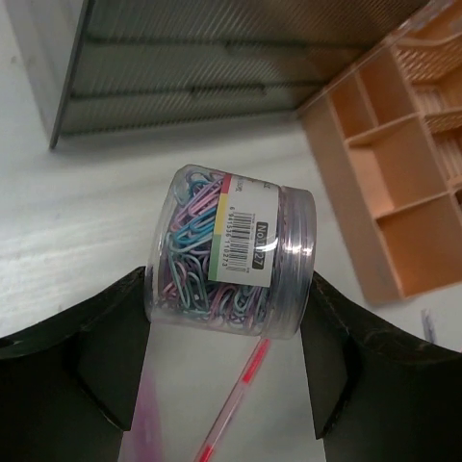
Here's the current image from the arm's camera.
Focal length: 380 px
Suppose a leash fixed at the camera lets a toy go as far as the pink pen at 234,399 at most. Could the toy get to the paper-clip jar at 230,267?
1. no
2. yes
2. yes
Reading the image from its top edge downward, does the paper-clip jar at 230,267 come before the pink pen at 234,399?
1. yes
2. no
1. yes
